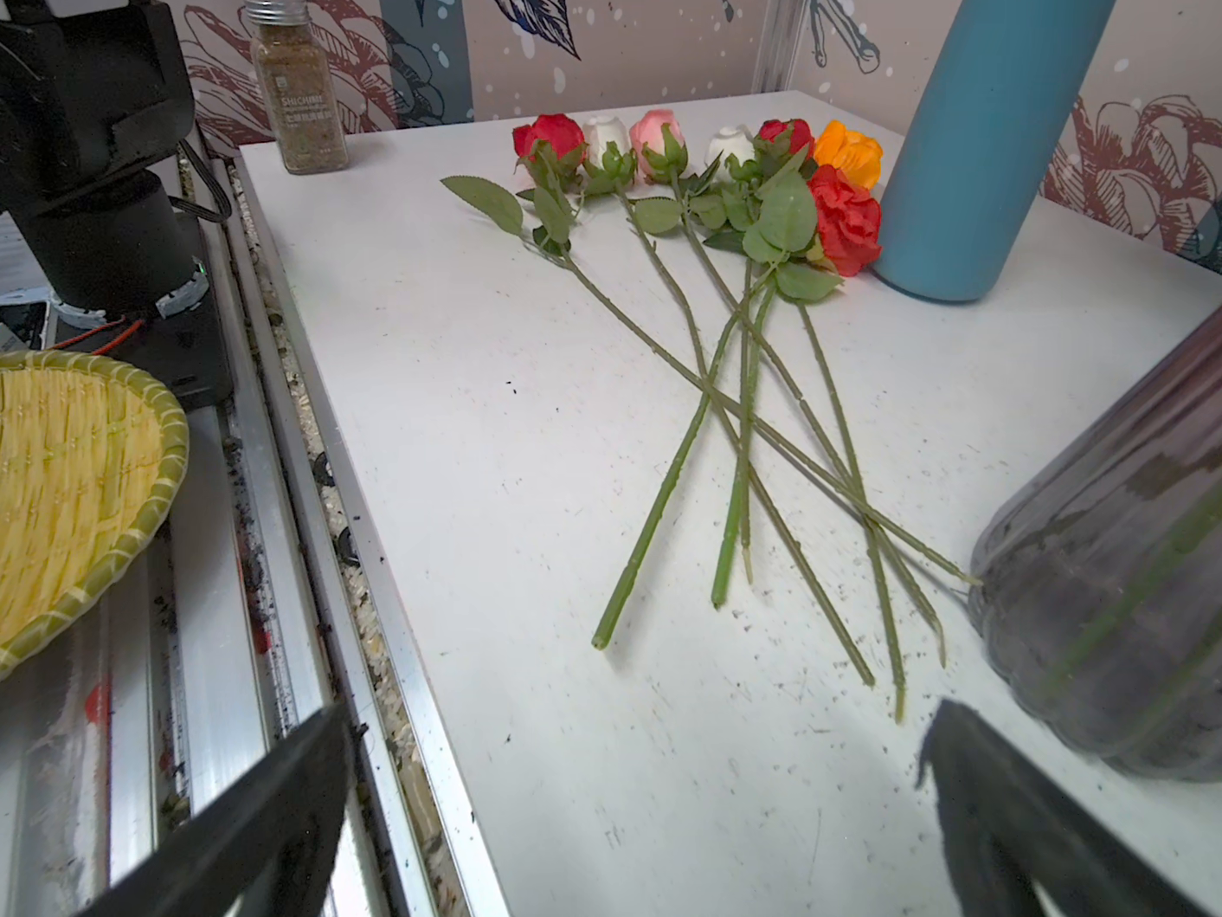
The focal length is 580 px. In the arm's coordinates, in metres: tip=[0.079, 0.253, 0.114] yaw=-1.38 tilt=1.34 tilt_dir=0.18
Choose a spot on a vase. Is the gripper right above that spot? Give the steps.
Vase: pixel (1035, 9)
Spot straight below the gripper: (605, 908)
Error right in the image ≈ 0.217 m
Error up in the image ≈ 0.340 m
Image right, in the arm's axes = (cos(yaw), sin(yaw)) = (cos(-1.38), sin(-1.38)) = (0.190, -0.982)
Image up, in the arm's axes = (-sin(yaw), cos(yaw)) = (0.982, 0.190)
Move = error right · image right + error up · image up = 0.217 · (0.190, -0.982) + 0.340 · (0.982, 0.190) = (0.375, -0.148) m
Target = tip + move = (0.079, 0.253) + (0.375, -0.148) = (0.454, 0.105) m
Distance to move = √(0.375² + (-0.148)²) = 0.403 m
Lined up (within 0.02 m)? 0.403 ≥ 0.02, so no
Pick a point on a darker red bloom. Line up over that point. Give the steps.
Darker red bloom: pixel (850, 216)
Spot straight below the gripper: (605, 908)
Error right in the image ≈ 0.156 m
Error up in the image ≈ 0.356 m
Image right, in the arm's axes = (cos(yaw), sin(yaw)) = (cos(-1.38), sin(-1.38)) = (0.190, -0.982)
Image up, in the arm's axes = (-sin(yaw), cos(yaw)) = (0.982, 0.190)
Move = error right · image right + error up · image up = 0.156 · (0.190, -0.982) + 0.356 · (0.982, 0.190) = (0.379, -0.086) m
Target = tip + move = (0.079, 0.253) + (0.379, -0.086) = (0.458, 0.167) m
Distance to move = √(0.379² + (-0.086)²) = 0.389 m
Lined up to begin with (within 0.02 m)? 0.389 ≥ 0.02, so no
